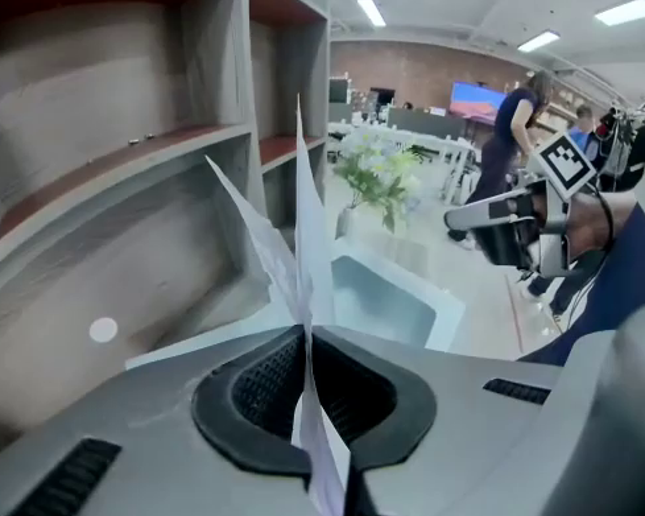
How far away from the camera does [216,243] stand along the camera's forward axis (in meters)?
0.402

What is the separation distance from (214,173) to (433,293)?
18.79 inches

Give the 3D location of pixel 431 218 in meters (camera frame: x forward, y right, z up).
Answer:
(2.054, 1.212, 0.407)

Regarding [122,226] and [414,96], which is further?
[414,96]

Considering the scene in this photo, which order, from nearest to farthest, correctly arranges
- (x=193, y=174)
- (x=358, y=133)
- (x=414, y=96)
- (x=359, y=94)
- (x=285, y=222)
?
(x=193, y=174) < (x=358, y=133) < (x=285, y=222) < (x=359, y=94) < (x=414, y=96)

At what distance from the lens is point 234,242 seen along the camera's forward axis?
409 mm

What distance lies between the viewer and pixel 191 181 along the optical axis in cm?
28.8

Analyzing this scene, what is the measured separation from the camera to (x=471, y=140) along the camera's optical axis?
11.267ft

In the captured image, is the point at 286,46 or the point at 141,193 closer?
the point at 141,193

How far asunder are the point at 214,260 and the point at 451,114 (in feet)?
16.634

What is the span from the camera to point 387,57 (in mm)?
2894

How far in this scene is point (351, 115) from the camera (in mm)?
1990

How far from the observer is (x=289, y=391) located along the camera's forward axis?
0.094 m

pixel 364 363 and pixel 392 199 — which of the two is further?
pixel 392 199

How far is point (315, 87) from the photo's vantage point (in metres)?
0.354

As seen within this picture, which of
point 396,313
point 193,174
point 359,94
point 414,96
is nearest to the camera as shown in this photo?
point 193,174

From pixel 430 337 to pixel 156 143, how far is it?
48.4cm

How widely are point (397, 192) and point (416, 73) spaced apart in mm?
4863

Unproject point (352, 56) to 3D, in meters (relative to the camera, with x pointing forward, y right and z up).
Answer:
(3.060, 0.789, 4.342)

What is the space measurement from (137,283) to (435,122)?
2581 millimetres

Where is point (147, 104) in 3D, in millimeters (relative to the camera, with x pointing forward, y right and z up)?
(163, -238, 203)

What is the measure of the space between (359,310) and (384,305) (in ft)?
0.175

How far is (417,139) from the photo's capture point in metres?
1.860
